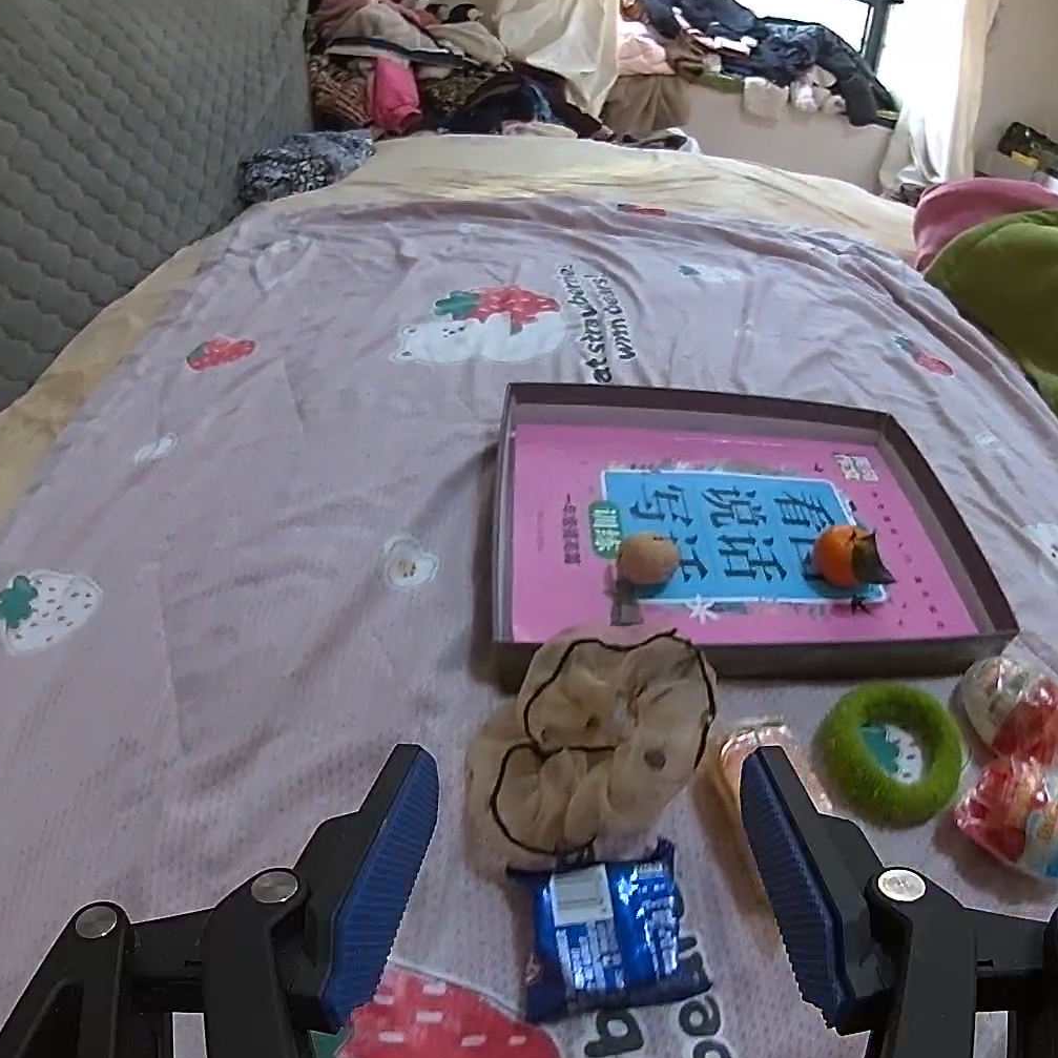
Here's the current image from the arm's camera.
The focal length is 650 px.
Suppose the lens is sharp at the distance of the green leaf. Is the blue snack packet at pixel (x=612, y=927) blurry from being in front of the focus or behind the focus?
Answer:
In front of the focus.
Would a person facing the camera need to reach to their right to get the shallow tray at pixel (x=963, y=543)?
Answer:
No.
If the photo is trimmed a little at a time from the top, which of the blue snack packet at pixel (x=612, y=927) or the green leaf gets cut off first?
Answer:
The green leaf.
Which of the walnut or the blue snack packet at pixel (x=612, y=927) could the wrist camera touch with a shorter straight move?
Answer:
The blue snack packet.
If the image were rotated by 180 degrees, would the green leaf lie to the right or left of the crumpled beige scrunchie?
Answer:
Left.
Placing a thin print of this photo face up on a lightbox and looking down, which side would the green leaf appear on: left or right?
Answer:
Right.
